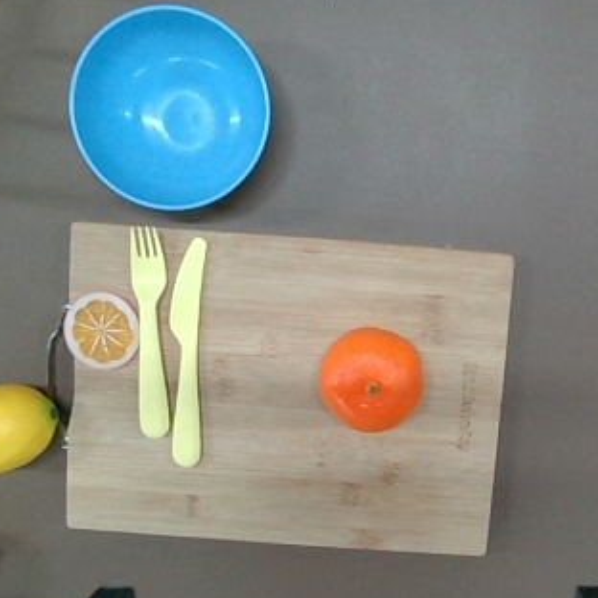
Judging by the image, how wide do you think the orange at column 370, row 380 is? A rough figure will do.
~7 centimeters
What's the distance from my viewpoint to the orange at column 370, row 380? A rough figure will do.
~51 centimeters
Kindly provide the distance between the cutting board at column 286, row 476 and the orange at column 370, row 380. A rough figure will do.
~12 centimeters
